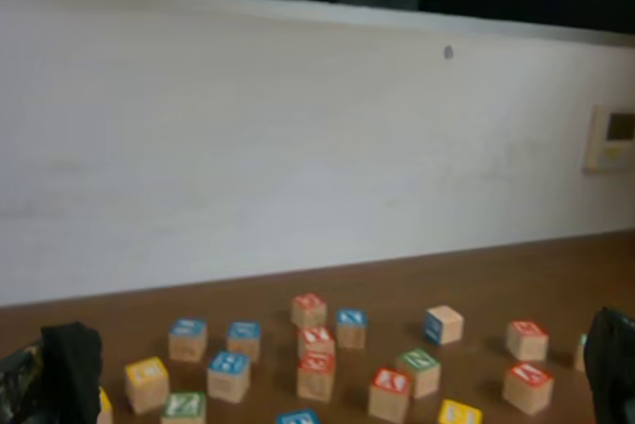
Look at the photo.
> what depth is the cube near column 529, row 381 at
A rough figure will do. Use a full sentence.
The camera depth at the cube near column 529, row 381 is 0.43 meters.
> Can I get the width of the cube near column 529, row 381? A rough figure will do. Use a full sentence.
To grasp the cube near column 529, row 381, the gripper must open about 0.04 meters.
